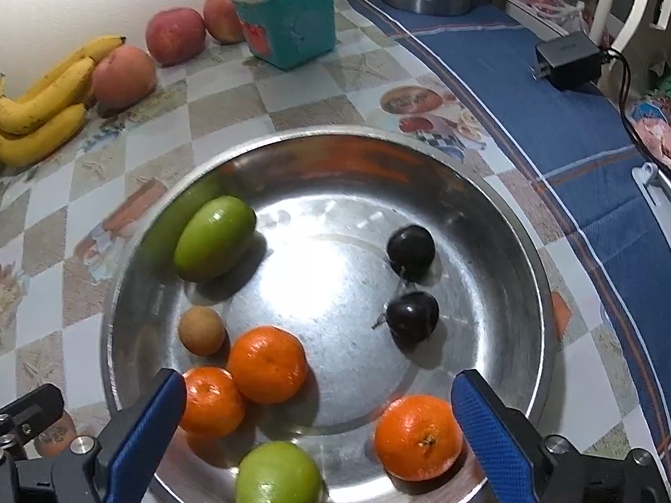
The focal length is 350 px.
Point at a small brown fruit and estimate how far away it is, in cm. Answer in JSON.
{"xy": [202, 330], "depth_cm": 17.1}
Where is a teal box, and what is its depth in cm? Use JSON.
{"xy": [292, 23], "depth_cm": 24.5}
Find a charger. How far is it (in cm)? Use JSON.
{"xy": [568, 56], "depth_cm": 21.9}
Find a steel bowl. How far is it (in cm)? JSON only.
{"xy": [536, 284], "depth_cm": 14.7}
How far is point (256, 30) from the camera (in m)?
0.260
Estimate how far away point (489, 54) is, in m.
0.279
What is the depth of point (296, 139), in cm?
20.4
